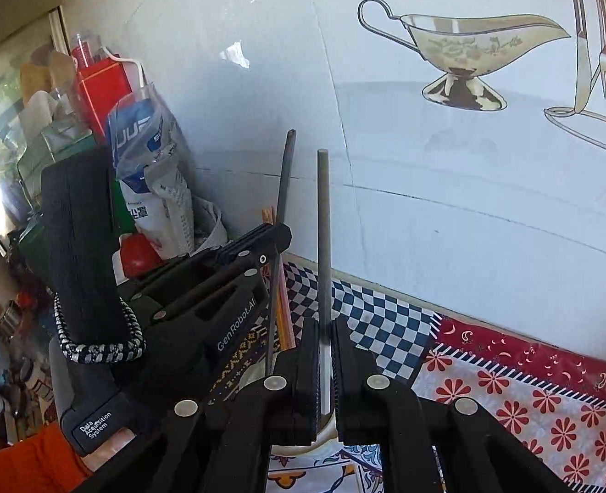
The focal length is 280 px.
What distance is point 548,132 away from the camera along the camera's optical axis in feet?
0.367

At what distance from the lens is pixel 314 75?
198mm

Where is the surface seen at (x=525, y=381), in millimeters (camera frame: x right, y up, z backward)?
(235, -143, -206)

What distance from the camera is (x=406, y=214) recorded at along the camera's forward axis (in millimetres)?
234

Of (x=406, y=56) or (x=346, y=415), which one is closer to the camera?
(x=346, y=415)

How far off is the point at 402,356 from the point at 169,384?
0.266m

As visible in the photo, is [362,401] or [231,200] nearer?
[362,401]

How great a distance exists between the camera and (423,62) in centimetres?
14.1

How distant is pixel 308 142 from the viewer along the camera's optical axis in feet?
0.827

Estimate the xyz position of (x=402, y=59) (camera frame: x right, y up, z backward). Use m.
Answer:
(0.063, 0.124, -0.148)

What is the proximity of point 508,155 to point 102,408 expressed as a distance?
24.9cm

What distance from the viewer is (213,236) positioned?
0.394 meters

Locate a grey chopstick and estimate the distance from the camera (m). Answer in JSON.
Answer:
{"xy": [324, 230], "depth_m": 0.146}

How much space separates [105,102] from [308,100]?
0.415m

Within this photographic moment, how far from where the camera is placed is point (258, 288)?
0.436 feet

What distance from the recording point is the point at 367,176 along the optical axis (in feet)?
0.772

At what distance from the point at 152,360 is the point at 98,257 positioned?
0.137 ft

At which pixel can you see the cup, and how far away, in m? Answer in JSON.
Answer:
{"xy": [324, 436], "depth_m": 0.167}

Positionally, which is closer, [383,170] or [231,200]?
[383,170]
